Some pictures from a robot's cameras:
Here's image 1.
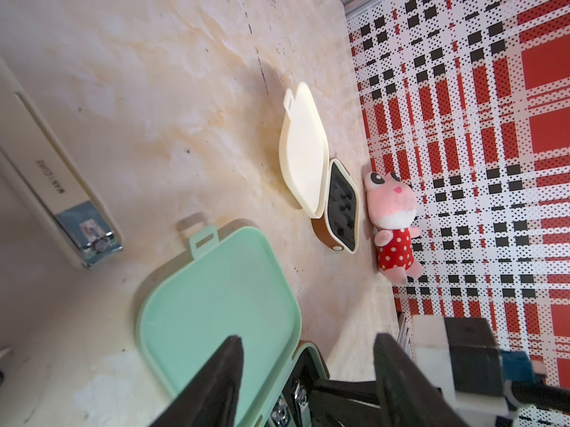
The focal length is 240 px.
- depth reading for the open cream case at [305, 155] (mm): 228
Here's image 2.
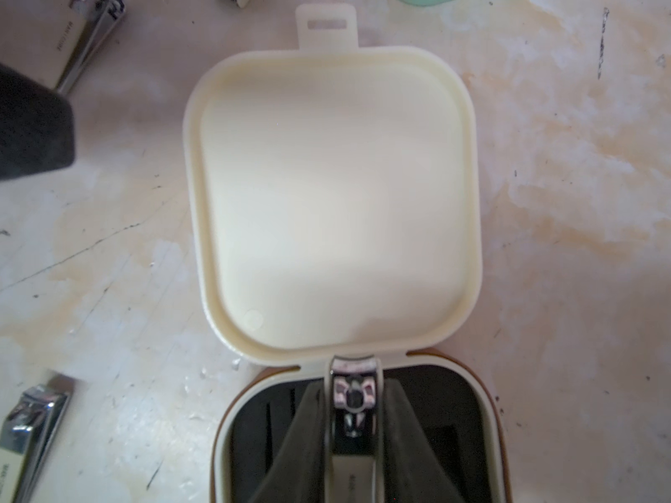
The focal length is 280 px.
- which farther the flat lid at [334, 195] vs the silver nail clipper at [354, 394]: flat lid
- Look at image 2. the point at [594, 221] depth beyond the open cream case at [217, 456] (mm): 35
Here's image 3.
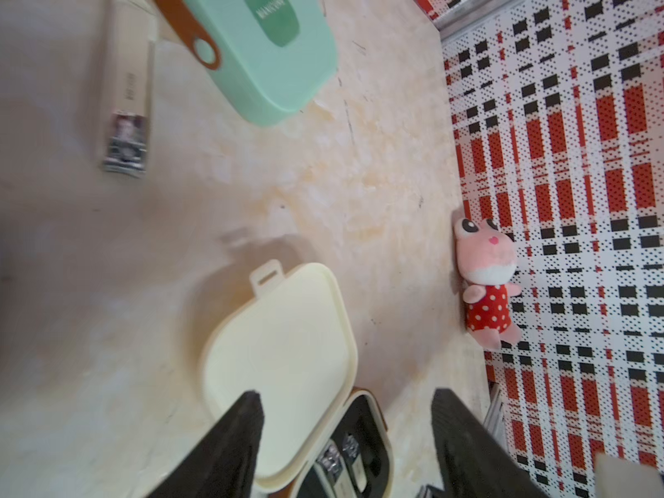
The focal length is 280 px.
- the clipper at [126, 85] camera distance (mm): 137
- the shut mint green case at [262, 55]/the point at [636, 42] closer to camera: shut mint green case at [262, 55]
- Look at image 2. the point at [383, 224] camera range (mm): 124
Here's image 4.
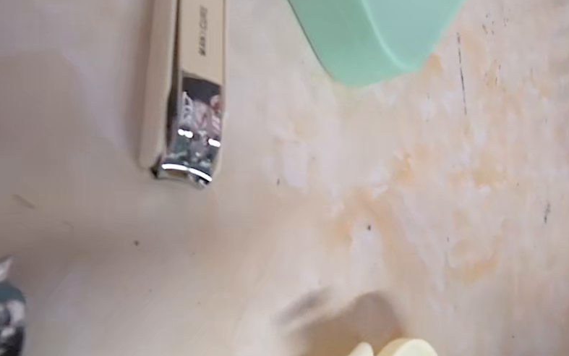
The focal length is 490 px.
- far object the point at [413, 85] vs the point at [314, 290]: point at [413, 85]
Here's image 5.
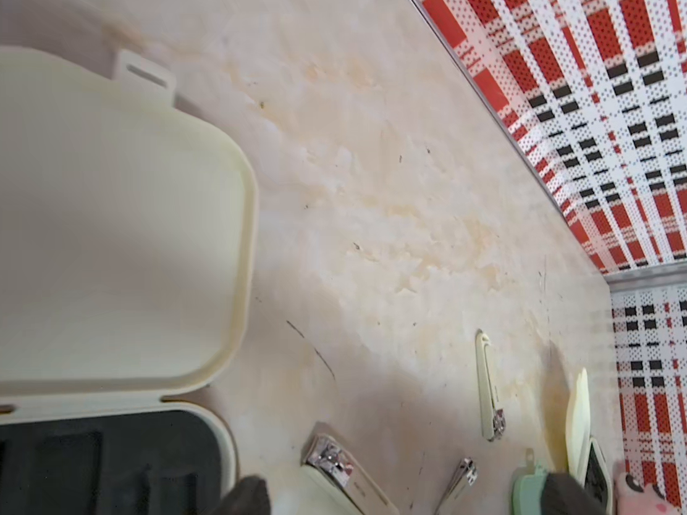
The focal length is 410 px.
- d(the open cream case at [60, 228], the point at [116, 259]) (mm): 19
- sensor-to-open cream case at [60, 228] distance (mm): 154
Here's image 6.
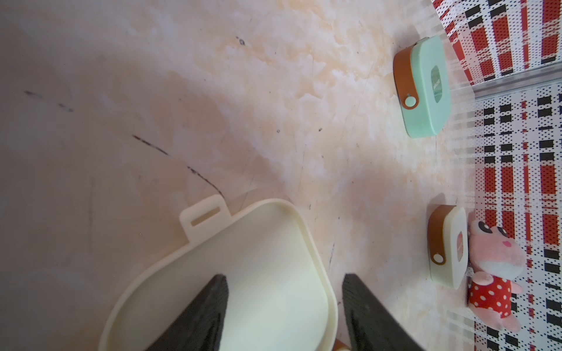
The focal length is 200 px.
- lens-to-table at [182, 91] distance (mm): 92
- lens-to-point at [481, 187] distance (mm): 578
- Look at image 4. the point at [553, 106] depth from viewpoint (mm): 403
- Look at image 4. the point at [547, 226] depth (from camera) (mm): 374
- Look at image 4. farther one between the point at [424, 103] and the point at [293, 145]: point at [424, 103]
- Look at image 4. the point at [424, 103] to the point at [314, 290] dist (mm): 118
